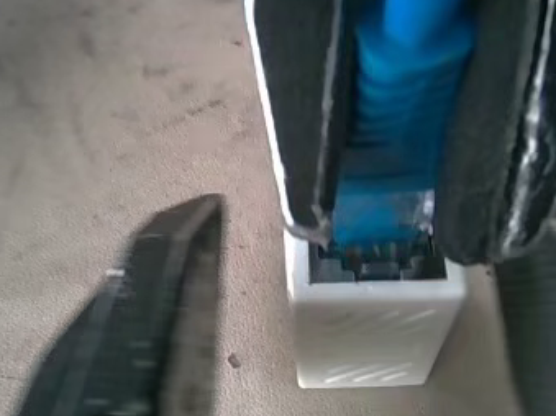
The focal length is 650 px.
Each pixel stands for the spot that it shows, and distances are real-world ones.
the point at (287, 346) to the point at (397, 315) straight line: 1in
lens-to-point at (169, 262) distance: 3in
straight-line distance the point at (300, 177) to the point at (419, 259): 1in
